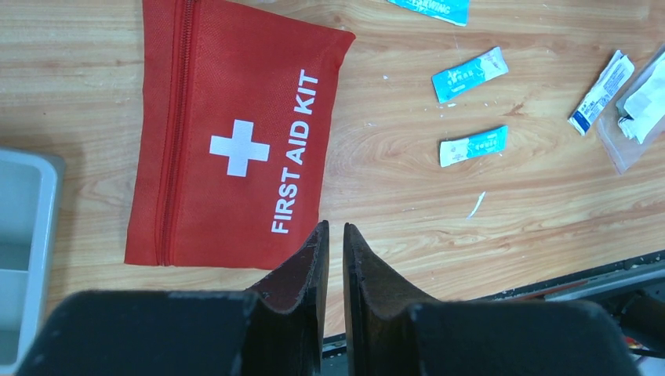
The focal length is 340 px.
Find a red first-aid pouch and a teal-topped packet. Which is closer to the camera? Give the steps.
Red first-aid pouch: at (243, 63), depth ≈ 20.5 cm
Teal-topped packet: at (483, 144), depth ≈ 32.0 cm
Comparison: 20.5 < 32.0
Closer: red first-aid pouch
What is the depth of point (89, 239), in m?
0.24
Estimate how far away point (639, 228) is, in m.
0.44
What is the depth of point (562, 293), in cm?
42.6
